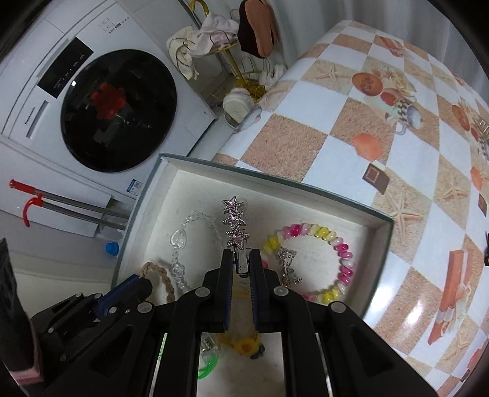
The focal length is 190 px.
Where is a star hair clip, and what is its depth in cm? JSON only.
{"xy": [237, 234], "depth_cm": 14.7}
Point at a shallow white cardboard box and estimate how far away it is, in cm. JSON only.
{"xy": [182, 185], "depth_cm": 19.5}
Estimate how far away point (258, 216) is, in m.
0.156
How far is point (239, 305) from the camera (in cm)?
14.0
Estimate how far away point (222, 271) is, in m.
0.093
